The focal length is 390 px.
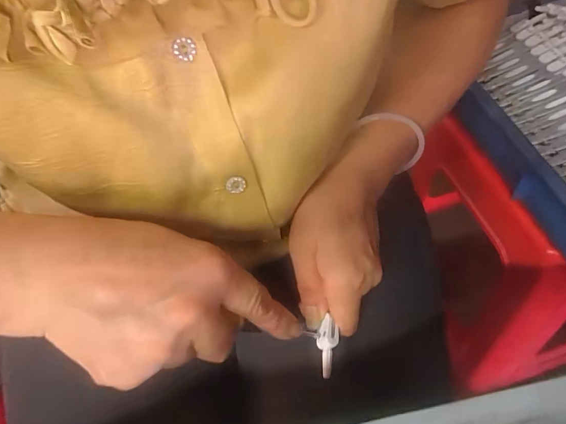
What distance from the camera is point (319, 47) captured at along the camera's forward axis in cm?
21.0

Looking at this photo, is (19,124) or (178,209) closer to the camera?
(19,124)

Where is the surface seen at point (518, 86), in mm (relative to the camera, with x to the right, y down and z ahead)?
(267, -142, 414)

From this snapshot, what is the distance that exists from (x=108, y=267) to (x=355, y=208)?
15.6 centimetres

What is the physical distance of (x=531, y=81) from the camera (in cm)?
40.9

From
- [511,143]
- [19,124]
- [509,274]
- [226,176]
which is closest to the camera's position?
[19,124]

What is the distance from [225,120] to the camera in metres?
0.230

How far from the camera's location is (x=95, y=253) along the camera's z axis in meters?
0.193

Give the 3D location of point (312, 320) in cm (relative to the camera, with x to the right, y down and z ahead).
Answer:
(2.2, 7.7, 27.1)

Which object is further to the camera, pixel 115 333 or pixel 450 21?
pixel 450 21

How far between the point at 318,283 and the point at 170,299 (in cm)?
10.8

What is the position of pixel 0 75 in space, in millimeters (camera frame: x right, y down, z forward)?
(-114, -55, 173)

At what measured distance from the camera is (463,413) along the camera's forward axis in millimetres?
151

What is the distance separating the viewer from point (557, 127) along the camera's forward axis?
0.375 metres

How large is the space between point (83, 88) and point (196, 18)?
0.062 m

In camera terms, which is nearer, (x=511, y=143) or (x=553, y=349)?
(x=511, y=143)

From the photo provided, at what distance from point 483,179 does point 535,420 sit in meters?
0.340

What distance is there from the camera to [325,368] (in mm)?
251

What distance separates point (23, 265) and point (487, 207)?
17.36 inches

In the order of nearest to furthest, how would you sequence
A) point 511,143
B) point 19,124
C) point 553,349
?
point 19,124 → point 511,143 → point 553,349

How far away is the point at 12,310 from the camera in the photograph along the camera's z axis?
18.7 cm

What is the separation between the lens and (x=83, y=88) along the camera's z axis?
19.3 centimetres

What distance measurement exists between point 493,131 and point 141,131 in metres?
0.335
